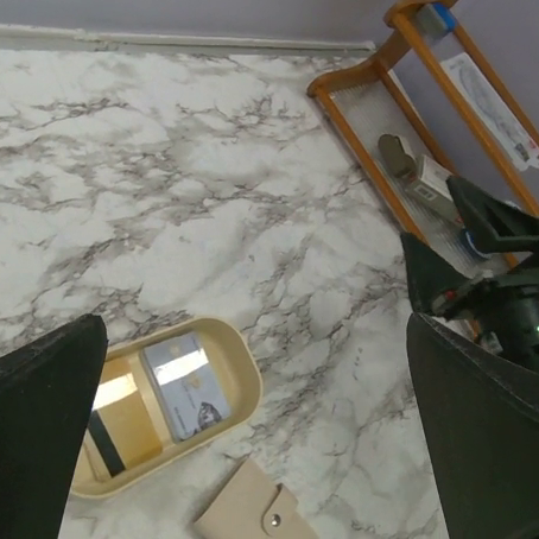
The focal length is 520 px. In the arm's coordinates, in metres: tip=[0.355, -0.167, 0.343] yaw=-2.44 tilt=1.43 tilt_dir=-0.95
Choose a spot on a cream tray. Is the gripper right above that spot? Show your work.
Cream tray: at (243, 355)
Going straight down, the gripper lands at: (55, 476)
Error right in the image ≈ 0.141 m
Error up in the image ≈ 0.113 m
Image right, in the arm's axes = (cos(yaw), sin(yaw)) = (cos(-2.44), sin(-2.44)) = (-0.764, -0.645)
Image up, in the arm's axes = (-sin(yaw), cos(yaw)) = (0.645, -0.764)
Move = error right × image right + error up × image up = 0.141 × (-0.764, -0.645) + 0.113 × (0.645, -0.764) = (-0.035, -0.177) m
New position = tip + move = (0.355, -0.167) + (-0.035, -0.177) = (0.320, -0.344) m
Distance to move = √((-0.035)² + (-0.177)²) = 0.180 m
Lined up (within 0.02 m)? 0.180 ≥ 0.02, so no
